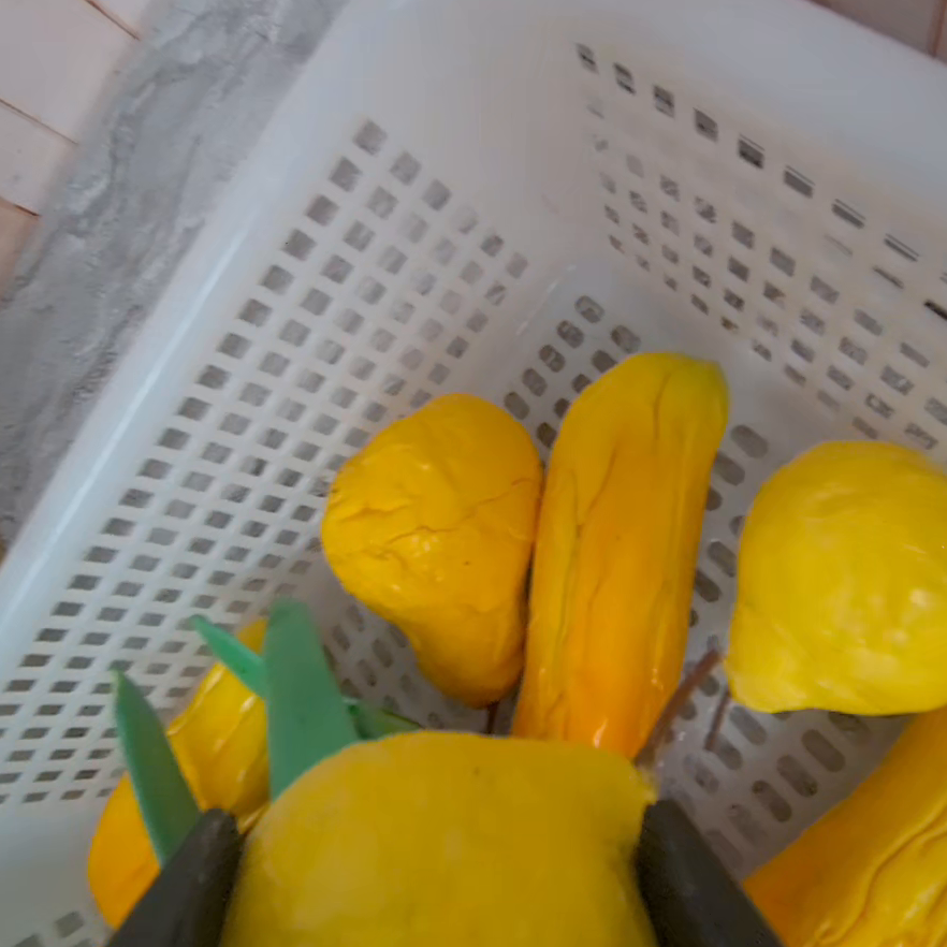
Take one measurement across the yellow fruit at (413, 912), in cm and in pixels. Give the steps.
Real size ≈ 4.6 cm
Edges: (229, 912), (645, 912)
Apparent size = 645 - 229 = 416 px
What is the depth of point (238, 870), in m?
0.085
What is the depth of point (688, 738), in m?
0.211
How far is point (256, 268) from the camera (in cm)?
19.5
